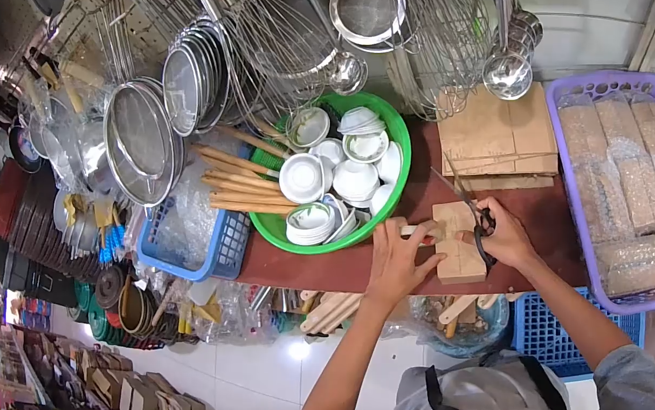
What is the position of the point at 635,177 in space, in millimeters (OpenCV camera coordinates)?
(516, -41, 380)

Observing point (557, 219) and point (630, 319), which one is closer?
point (557, 219)

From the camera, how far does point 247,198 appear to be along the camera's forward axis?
0.625 meters

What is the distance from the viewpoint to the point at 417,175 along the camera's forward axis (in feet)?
2.268

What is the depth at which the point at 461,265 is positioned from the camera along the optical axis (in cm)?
50.2

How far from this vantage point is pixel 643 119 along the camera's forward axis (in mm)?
410

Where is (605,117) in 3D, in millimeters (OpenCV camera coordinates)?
(518, -167, 449)

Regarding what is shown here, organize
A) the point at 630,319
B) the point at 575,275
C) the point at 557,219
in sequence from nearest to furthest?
the point at 575,275
the point at 557,219
the point at 630,319

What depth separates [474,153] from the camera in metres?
0.516

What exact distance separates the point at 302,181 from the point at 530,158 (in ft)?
1.325

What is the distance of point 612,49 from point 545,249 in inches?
17.48

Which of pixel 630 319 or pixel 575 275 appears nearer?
pixel 575 275

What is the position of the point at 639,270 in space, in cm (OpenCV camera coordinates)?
(47.2, 11.5, 33.7)

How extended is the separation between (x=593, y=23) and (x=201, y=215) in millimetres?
990

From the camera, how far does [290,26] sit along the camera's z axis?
423mm

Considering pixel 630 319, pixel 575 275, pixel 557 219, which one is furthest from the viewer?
pixel 630 319

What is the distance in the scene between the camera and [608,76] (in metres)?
0.453

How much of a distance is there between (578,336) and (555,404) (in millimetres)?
106

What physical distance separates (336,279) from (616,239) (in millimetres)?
536

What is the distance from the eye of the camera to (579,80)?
0.485 meters

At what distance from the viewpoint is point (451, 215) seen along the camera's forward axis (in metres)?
0.540

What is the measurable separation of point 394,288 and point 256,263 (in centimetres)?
40.2

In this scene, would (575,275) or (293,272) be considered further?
(293,272)
